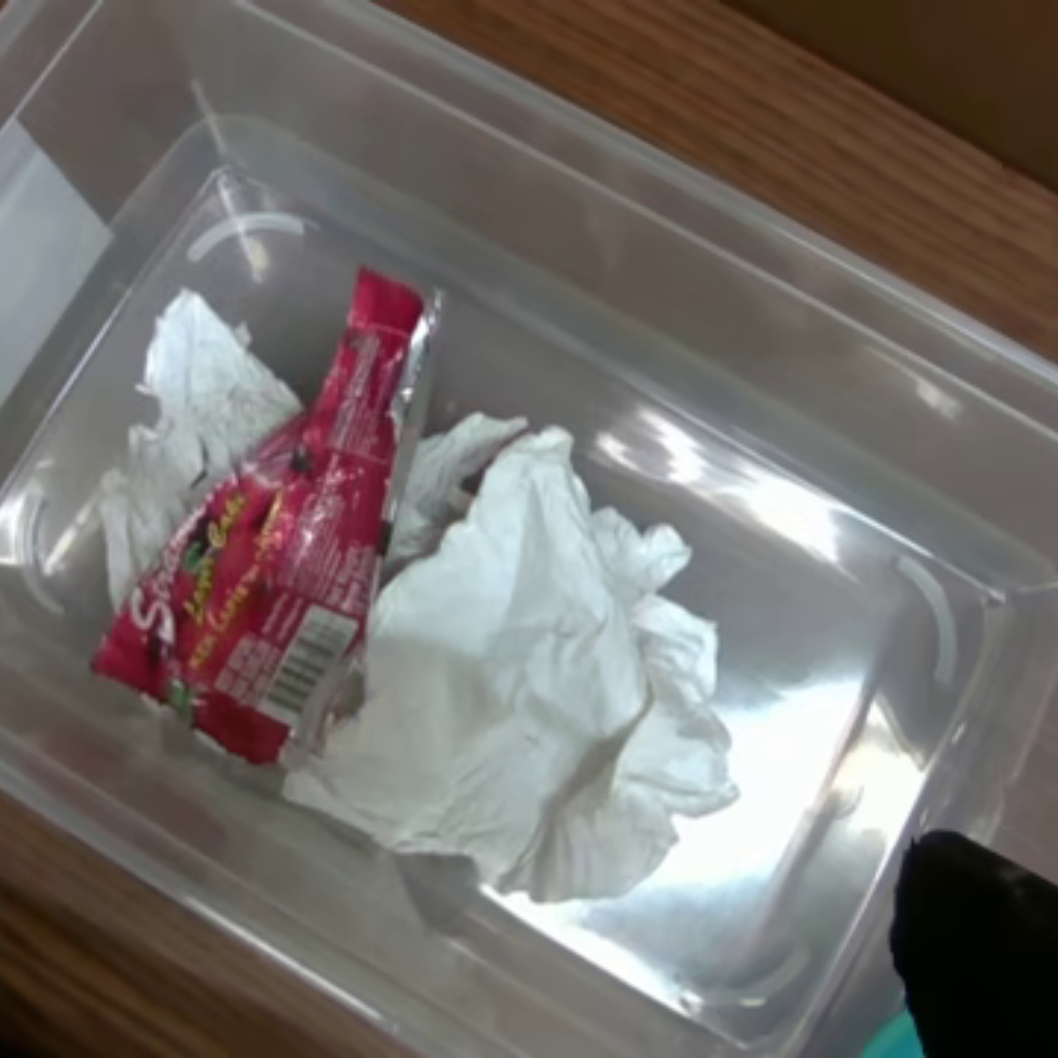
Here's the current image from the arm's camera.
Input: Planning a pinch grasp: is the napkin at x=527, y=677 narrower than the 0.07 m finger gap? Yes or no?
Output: No.
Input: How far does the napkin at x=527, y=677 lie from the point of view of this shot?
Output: Roughly 265 mm from the viewpoint.
